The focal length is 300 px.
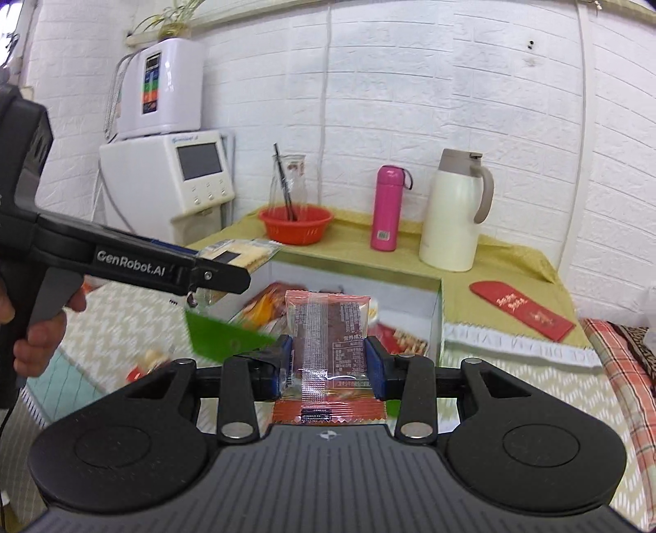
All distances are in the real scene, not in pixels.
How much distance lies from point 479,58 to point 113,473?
0.821m

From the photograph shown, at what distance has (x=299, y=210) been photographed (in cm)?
72.4

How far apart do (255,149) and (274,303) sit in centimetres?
61.0

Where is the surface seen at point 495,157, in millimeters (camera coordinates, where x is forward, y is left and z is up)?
(609, -391, 256)

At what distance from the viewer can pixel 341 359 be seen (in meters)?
0.138

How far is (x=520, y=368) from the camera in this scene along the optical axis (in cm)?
33.0

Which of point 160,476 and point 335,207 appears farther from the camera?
point 335,207

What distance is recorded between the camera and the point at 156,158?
67.8cm

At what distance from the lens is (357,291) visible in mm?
464

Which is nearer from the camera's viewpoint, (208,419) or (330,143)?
(208,419)

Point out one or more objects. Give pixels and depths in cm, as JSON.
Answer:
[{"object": "red-brown snack packet", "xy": [328, 340], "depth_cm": 14.4}]

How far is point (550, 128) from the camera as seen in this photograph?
1.717 ft

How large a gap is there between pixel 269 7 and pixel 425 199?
0.699m

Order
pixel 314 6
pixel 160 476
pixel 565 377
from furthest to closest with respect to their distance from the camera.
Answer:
pixel 314 6 → pixel 565 377 → pixel 160 476

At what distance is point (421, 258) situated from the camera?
67.2 centimetres

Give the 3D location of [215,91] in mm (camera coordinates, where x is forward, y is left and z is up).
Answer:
(806, 355, 555)

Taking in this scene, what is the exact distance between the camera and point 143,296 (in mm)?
453

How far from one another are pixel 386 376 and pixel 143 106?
36.71 inches
